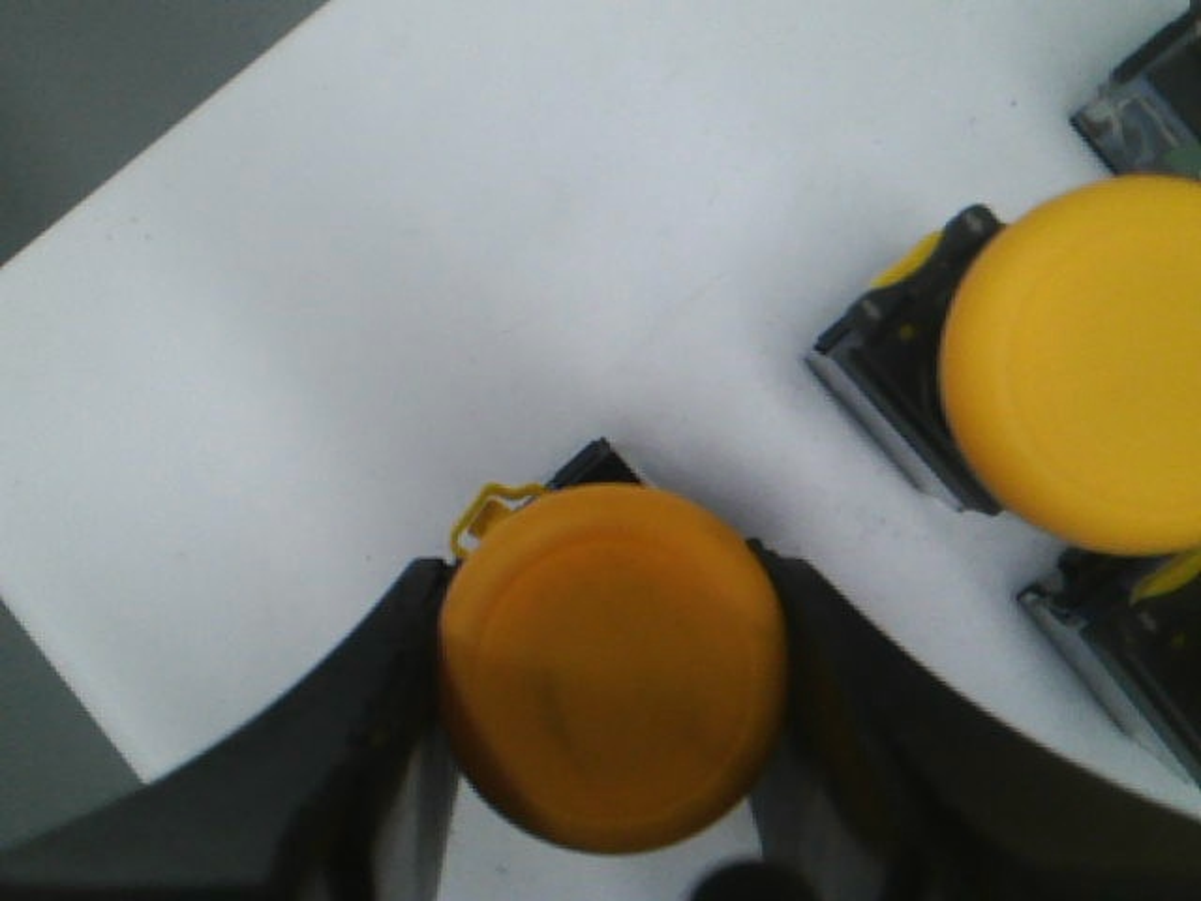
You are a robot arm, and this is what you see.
the yellow button at pixel column 614, row 624 physical width	3.8 cm
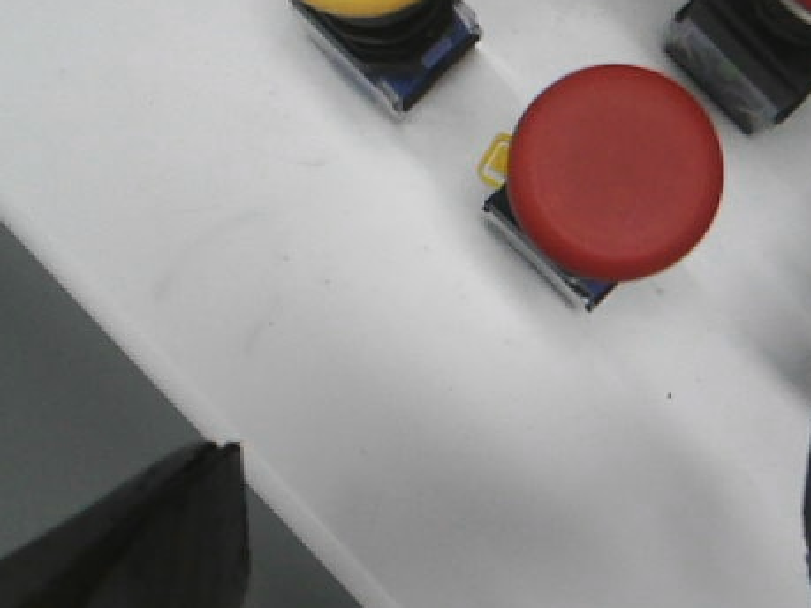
the red button at pixel column 615, row 175 physical width	3.8 cm
